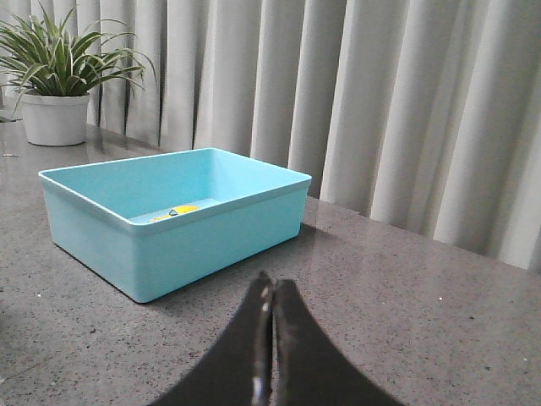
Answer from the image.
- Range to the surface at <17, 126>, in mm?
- It's 1312 mm away.
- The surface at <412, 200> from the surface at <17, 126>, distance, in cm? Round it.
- Approximately 121 cm.
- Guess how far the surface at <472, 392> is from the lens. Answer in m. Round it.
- Depth: 0.38 m.
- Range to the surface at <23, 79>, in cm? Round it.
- 103 cm.
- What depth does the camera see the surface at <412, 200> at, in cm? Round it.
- 77 cm or so.
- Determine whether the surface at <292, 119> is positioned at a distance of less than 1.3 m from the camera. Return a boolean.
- True
